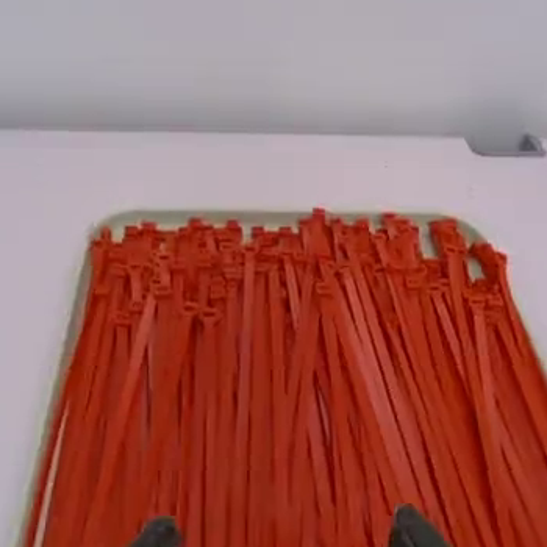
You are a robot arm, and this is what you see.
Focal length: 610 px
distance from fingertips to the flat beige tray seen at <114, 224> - 347 mm
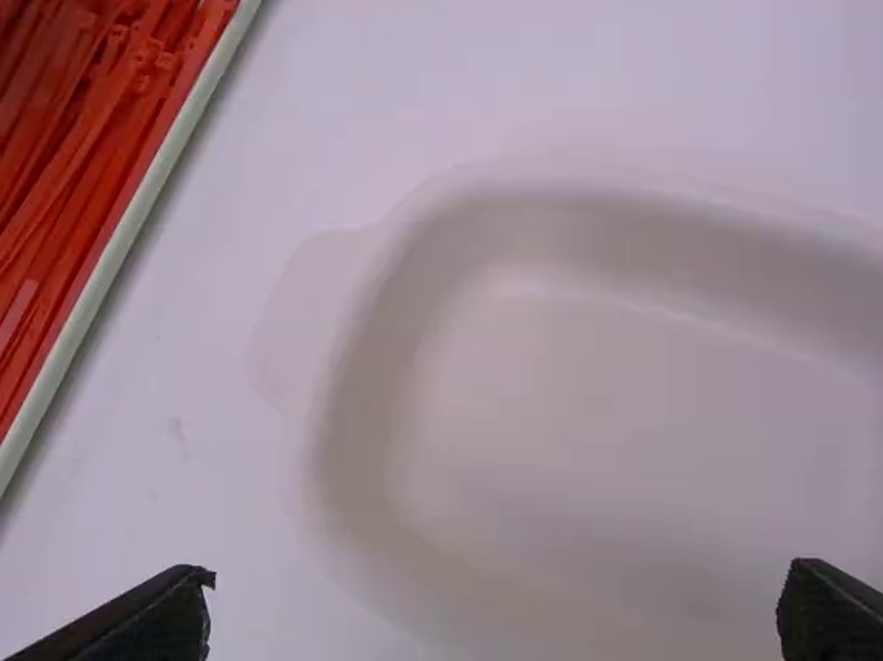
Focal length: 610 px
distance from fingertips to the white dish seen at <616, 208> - 135 mm
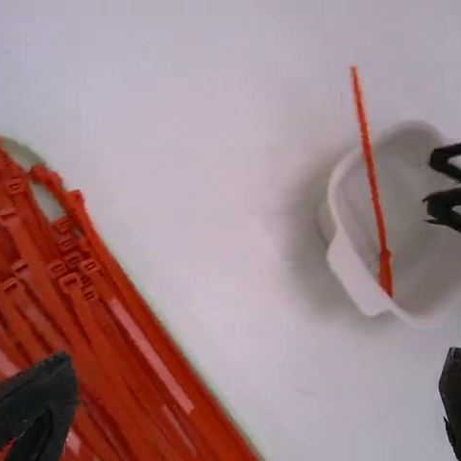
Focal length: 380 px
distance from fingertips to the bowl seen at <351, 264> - 174 mm
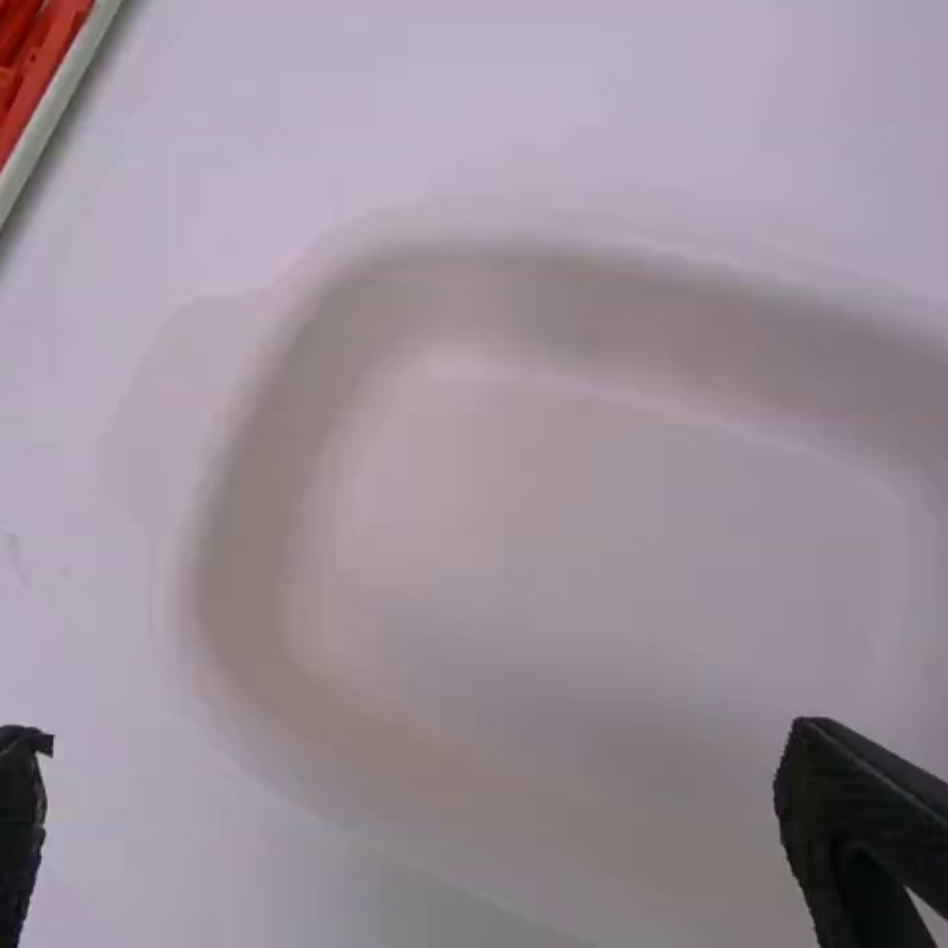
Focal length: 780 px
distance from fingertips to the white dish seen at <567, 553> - 112 mm
